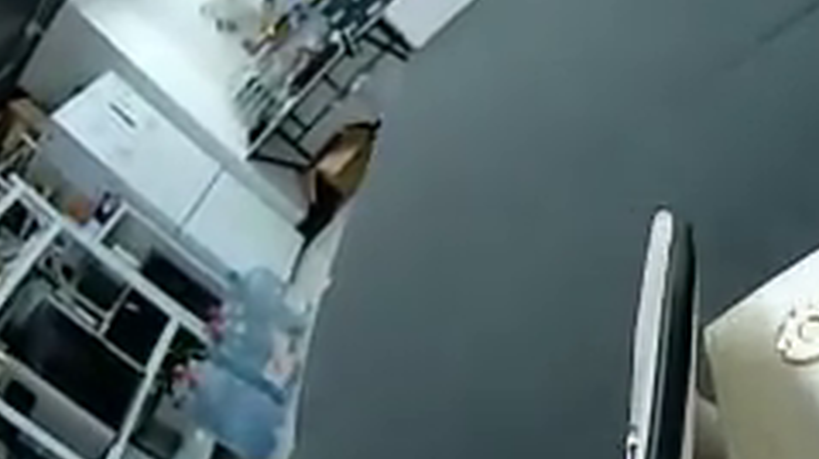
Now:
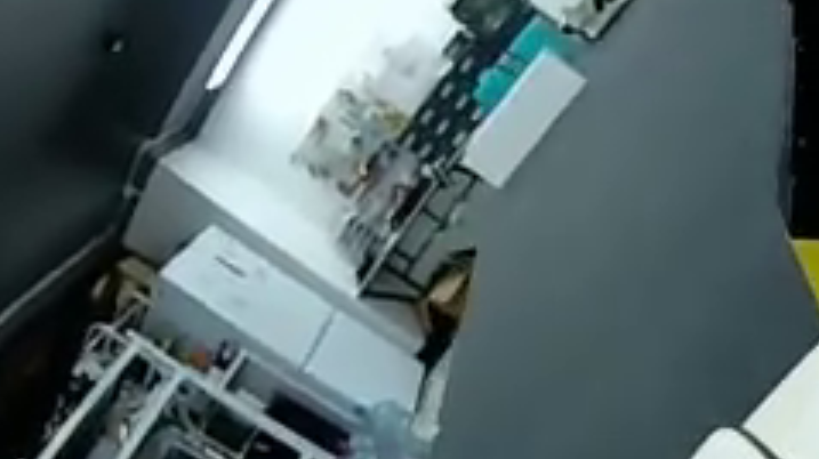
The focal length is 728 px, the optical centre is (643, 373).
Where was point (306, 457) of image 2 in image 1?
[175, 321]
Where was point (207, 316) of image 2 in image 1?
[92, 165]
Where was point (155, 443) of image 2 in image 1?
[25, 296]
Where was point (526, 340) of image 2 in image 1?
[444, 185]
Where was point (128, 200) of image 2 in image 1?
[30, 38]
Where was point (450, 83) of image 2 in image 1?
out of view
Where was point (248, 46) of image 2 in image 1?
out of view
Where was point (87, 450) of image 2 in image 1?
out of view
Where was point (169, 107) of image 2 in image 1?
out of view
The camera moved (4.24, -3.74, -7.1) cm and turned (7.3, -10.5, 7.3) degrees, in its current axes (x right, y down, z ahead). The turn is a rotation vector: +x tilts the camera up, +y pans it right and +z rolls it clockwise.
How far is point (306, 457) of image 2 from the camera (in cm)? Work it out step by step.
In image 1: (175, 321)
Lens distortion: too large to triangulate
Depth by eye: about 392.1 cm
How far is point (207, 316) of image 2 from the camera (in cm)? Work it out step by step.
In image 1: (92, 165)
Lens distortion: too large to triangulate
Depth by eye: about 421.5 cm
